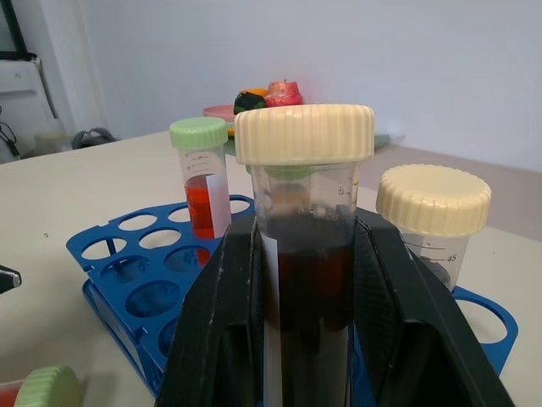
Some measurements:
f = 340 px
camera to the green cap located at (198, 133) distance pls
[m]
Somewhere near 0.200 metres.
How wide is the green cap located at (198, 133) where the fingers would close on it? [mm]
Approximately 33 millimetres.
